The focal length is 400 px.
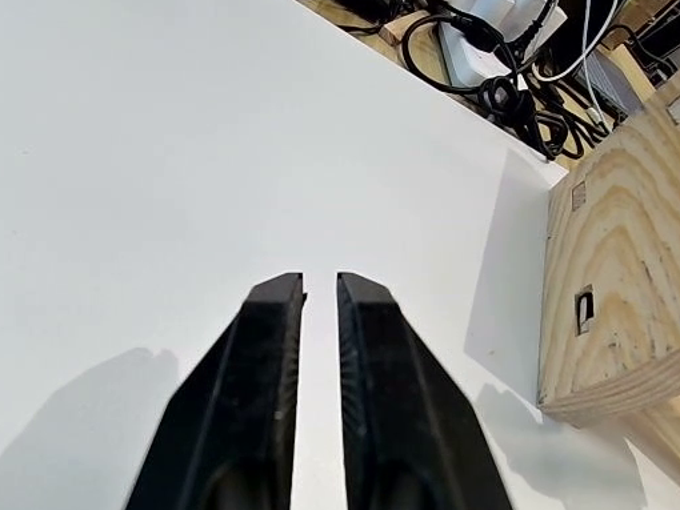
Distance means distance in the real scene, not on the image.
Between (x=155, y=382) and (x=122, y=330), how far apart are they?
0.073ft

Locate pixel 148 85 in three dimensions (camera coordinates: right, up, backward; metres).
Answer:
(-0.100, 0.089, -0.213)

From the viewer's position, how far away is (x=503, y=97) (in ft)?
1.371

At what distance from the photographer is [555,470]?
20.5 cm

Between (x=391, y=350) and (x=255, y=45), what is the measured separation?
27.6 centimetres

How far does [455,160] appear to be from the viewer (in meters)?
0.336

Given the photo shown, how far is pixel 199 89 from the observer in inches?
9.05

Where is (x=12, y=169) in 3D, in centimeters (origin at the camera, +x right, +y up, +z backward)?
(-12.7, 3.3, -15.3)

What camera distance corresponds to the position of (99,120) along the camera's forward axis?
18.5 cm

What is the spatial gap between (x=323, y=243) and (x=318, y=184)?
0.042 m

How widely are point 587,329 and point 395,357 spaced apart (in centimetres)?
20.1

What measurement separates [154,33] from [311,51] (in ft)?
0.394

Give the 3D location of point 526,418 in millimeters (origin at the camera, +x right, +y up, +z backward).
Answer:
(99, -87, -216)

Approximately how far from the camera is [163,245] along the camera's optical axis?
166mm

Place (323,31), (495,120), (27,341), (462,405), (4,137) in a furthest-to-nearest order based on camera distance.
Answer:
(495,120)
(323,31)
(4,137)
(27,341)
(462,405)

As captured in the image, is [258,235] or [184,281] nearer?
[184,281]

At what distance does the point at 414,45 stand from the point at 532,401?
369mm

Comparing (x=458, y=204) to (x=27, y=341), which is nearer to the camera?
(x=27, y=341)

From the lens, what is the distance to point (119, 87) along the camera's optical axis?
0.202 metres

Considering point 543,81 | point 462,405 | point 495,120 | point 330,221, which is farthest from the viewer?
point 543,81

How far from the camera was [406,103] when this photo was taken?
34.8 centimetres

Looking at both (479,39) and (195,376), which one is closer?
(195,376)

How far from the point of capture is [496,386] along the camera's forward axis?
0.715 feet
